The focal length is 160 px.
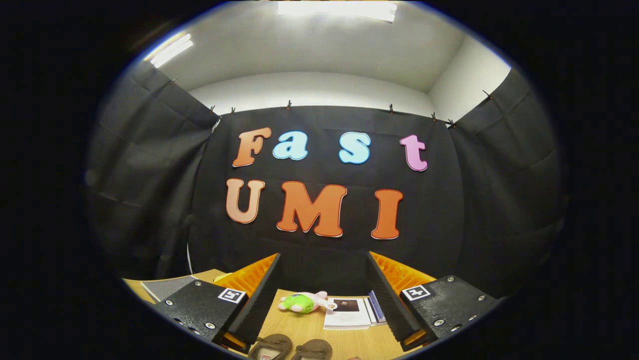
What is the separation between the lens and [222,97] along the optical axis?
1.582 meters

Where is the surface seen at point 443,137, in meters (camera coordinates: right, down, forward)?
(0.839, -0.396, 0.876)

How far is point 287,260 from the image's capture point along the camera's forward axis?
0.799 meters

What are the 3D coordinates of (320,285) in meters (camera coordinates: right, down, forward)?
(-0.018, 0.614, 0.738)

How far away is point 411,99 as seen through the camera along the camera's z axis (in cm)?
155.5

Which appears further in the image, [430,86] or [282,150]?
[430,86]

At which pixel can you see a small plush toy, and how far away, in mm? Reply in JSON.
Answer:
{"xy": [306, 302], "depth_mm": 444}

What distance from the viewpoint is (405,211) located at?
825mm

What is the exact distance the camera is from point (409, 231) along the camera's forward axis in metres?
0.789

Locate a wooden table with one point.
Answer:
[349,342]

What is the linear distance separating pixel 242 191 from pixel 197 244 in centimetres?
61.0

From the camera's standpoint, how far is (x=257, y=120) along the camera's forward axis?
1.137 meters

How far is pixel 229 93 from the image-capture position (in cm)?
160.0

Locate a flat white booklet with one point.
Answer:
[348, 313]

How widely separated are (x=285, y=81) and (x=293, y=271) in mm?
2278

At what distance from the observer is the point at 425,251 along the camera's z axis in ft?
2.410

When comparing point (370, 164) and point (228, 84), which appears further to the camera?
point (228, 84)

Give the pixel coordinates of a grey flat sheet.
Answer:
[164, 286]

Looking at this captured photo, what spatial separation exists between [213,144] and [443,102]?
7.840 feet

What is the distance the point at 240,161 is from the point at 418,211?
1186mm

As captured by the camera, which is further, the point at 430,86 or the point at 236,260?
the point at 430,86
